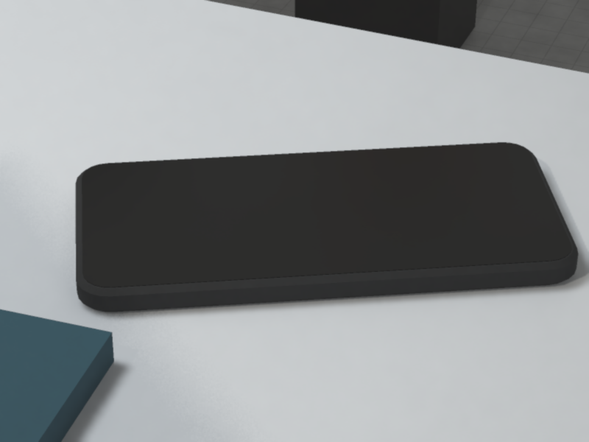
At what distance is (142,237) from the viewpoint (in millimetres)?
469

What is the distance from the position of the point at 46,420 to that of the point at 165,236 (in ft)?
0.28

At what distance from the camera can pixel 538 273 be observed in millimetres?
460

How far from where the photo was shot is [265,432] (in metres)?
0.41

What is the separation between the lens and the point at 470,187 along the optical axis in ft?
1.62

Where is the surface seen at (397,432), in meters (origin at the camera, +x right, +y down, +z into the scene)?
(0.026, 0.053, 0.412)

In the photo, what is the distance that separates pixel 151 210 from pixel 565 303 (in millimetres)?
124

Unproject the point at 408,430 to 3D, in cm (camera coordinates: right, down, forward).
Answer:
(2.9, 5.3, 41.2)

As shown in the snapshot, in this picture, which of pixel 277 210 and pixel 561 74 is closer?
pixel 277 210

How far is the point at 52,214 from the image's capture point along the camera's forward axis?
49.4 cm

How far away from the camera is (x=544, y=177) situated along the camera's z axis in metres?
0.50

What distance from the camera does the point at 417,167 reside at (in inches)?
19.77

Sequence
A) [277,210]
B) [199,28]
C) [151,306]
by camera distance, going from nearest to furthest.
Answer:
[151,306] → [277,210] → [199,28]

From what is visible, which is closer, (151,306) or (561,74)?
(151,306)

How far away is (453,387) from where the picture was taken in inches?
16.81

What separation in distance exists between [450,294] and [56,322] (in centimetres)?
11.1

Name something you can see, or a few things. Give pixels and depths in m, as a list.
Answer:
- phone [316,227]: 0.474 m
